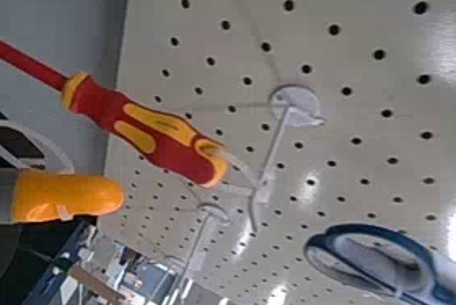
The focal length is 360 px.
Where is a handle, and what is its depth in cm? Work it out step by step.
Location: (158, 132)
Endpoints: (63, 88), (225, 169)
Size in pixels = sqrt((225 - 63)^2 + (169 - 88)^2) = 181 px
Actual size ≈ 9.9 cm
Distance from the camera = focal length * actual size / size in pixels = 360 * 9.9 / 181 = 19.7 cm
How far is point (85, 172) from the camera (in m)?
0.502
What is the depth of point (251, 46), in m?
0.225
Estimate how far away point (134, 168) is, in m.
0.388
